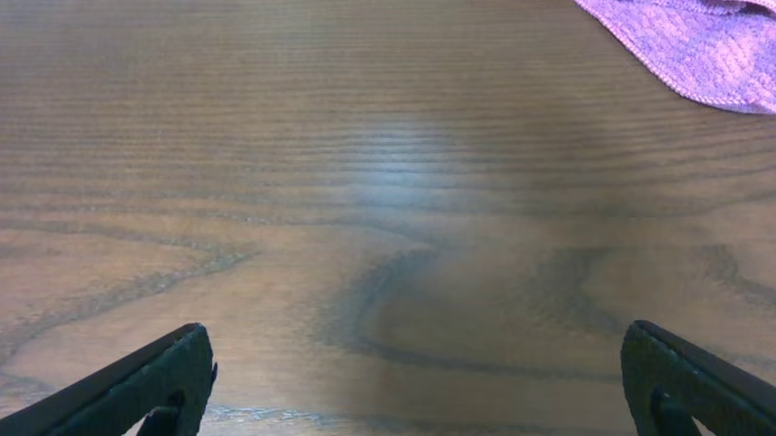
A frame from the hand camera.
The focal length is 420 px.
How much reach is still needed along the approach axis to get level with the purple cloth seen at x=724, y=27?
A: 0.195 m
B: 0.042 m
C: 0.090 m
A: 0.195 m
Looking at the image, does the purple cloth sit to the right of the end effector?
A: Yes
B: No
A: Yes
